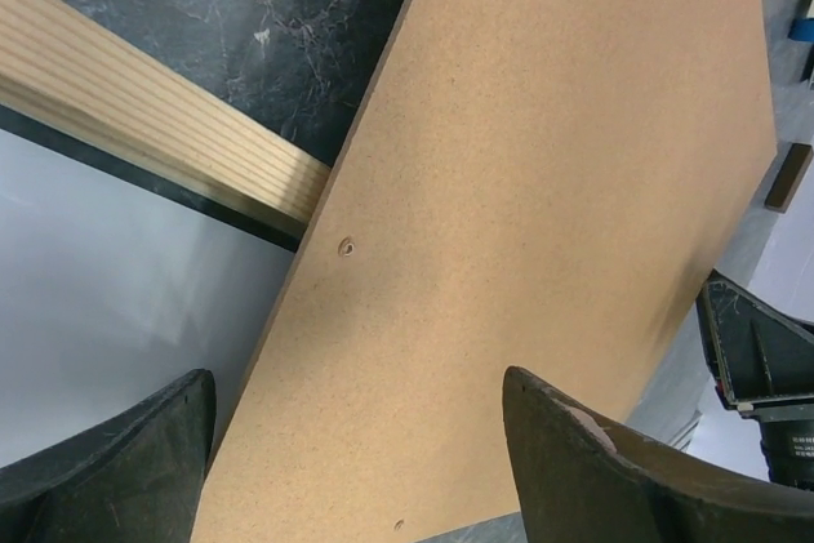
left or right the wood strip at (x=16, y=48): left
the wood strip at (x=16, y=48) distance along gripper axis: 7 millimeters
